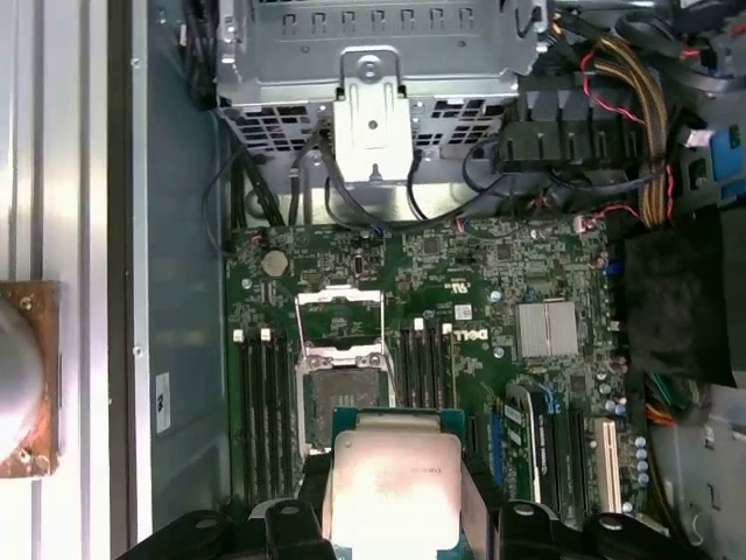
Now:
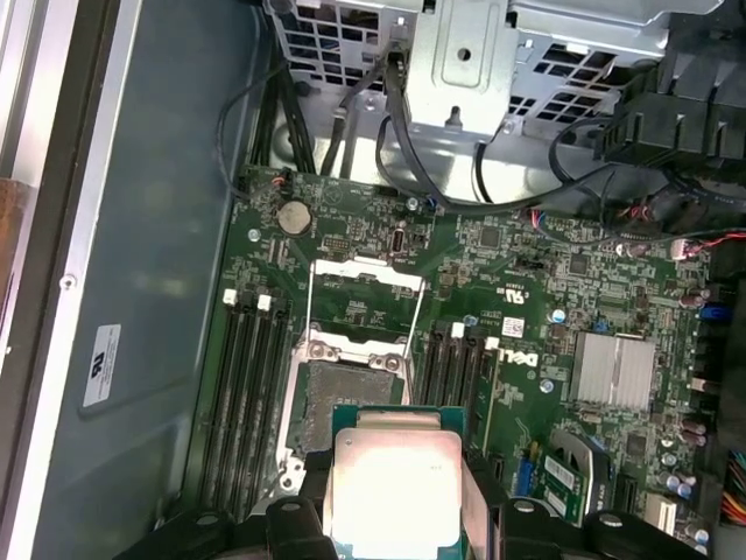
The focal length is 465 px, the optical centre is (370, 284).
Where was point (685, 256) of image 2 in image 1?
[585, 228]
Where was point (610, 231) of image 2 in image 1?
[522, 221]
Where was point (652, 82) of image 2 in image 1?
[515, 113]
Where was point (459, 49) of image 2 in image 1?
[369, 121]
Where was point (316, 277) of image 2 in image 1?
[300, 307]
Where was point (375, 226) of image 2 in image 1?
[340, 257]
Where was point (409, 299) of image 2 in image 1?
[378, 307]
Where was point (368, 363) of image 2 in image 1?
[356, 364]
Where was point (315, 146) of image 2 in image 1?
[279, 202]
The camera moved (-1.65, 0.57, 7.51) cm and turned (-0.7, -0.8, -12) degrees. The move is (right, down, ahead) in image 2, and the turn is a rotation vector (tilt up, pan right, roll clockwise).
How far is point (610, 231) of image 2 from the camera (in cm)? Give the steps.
In image 1: (522, 221)
Lens distortion: small
Without the rotation = (522, 221) rotated by (0.7, 0.8, 12) degrees = (540, 249)
Disparity in x = 540 - 610 = -70 px
Pixels from centre = 540 - 370 = 170 px
Depth = (focal length * move right - pixels from centre * move ahead) / disparity = (465 * (-1.65) - 170 * 7.51) / (-70) = (-767.25 - 1276.7) / (-70) = -2043.95 / (-70) = 29.2 cm
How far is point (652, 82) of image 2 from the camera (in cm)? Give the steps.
In image 1: (515, 113)
Lens distortion: small
Without the rotation = (515, 113) rotated by (0.7, 0.8, 12) degrees = (556, 141)
Disparity in x = 556 - 652 = -96 px
Pixels from centre = 556 - 370 = 186 px
Depth = (focal length * move right - pixels from centre * move ahead) / disparity = (465 * (-1.65) - 186 * 7.51) / (-96) = (-767.25 - 1396.86) / (-96) = -2164.11 / (-96) = 22.5 cm
